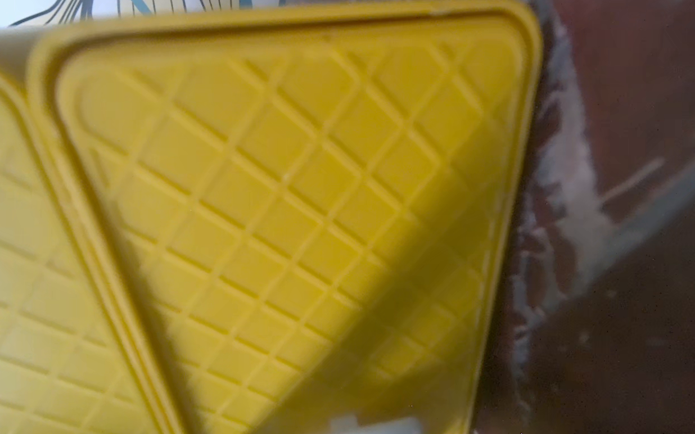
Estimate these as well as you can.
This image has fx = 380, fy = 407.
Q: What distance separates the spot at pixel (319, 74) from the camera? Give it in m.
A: 0.058m
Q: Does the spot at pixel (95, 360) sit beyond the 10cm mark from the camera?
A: no
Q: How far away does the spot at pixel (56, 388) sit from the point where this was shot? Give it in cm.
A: 6.5cm
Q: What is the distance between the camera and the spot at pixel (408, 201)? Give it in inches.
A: 2.8in
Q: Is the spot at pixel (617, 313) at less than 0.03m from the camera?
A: no
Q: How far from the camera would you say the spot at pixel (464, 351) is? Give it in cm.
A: 9.1cm
